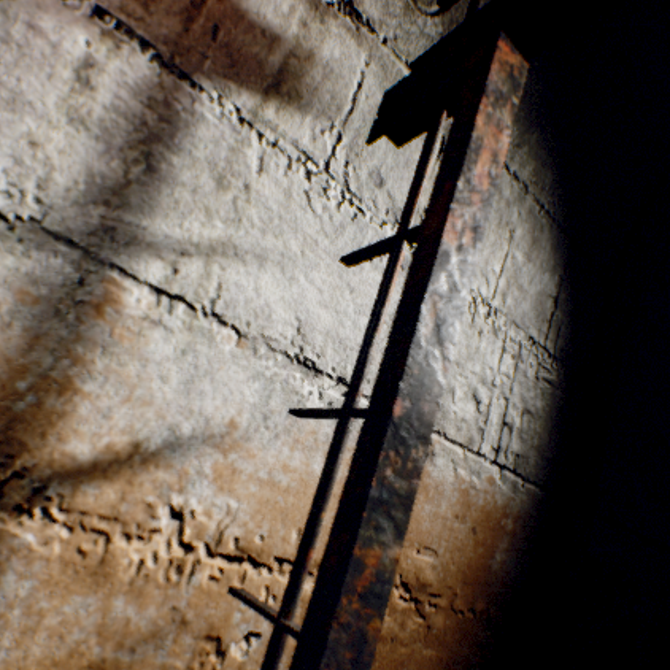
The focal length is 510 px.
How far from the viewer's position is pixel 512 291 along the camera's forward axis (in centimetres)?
128

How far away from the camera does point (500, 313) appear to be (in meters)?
1.24

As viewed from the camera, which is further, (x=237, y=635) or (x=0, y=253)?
(x=237, y=635)

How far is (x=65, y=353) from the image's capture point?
693mm

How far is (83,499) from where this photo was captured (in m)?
0.68

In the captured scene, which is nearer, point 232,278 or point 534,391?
point 232,278

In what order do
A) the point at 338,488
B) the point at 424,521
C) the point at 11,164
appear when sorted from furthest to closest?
the point at 424,521 → the point at 338,488 → the point at 11,164

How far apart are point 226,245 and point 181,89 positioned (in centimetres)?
24

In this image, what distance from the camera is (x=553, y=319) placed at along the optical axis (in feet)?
4.50

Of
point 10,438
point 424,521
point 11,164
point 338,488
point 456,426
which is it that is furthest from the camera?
point 456,426

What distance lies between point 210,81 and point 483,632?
4.04 feet

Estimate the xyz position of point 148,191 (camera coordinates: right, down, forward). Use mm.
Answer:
(-270, -204, 790)

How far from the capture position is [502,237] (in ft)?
4.15

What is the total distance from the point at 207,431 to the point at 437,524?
556mm

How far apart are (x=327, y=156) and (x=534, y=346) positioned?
2.36 feet

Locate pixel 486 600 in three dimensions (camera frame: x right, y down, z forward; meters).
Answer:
(0.36, 0.62, 1.11)

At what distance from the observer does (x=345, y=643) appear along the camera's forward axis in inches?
20.8

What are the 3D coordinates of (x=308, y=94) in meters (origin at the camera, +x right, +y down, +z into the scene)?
(-0.04, -0.42, 0.98)

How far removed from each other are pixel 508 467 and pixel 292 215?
781mm

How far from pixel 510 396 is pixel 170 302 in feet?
2.76

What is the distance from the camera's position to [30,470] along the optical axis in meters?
0.65

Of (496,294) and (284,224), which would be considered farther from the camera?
(496,294)

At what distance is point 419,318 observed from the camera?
651 mm
